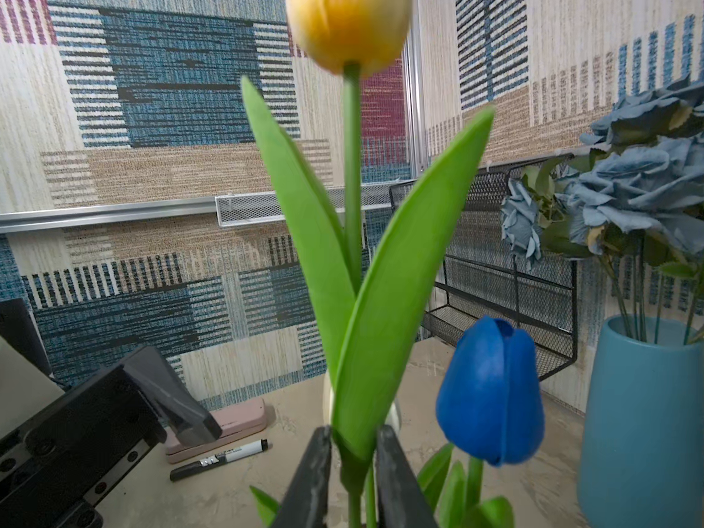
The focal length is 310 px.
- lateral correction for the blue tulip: 4 cm right
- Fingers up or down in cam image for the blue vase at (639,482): down
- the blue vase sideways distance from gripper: 27 cm right
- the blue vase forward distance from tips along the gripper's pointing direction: 11 cm
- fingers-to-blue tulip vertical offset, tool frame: 1 cm up
